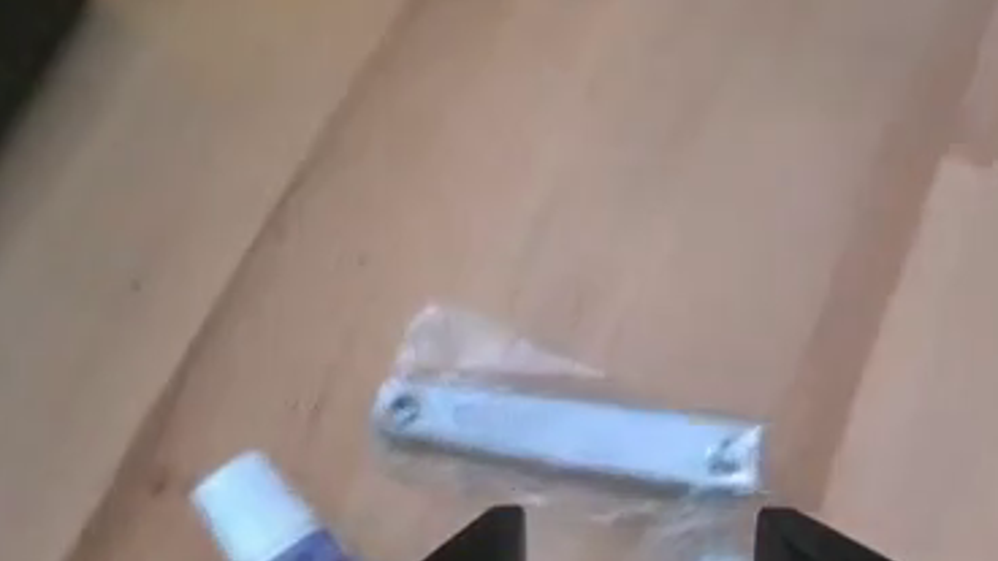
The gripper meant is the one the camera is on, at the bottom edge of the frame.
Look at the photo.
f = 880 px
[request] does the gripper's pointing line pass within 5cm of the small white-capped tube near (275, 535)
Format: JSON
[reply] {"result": false}
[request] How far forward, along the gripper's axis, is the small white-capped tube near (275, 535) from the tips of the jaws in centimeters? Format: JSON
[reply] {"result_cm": 5}
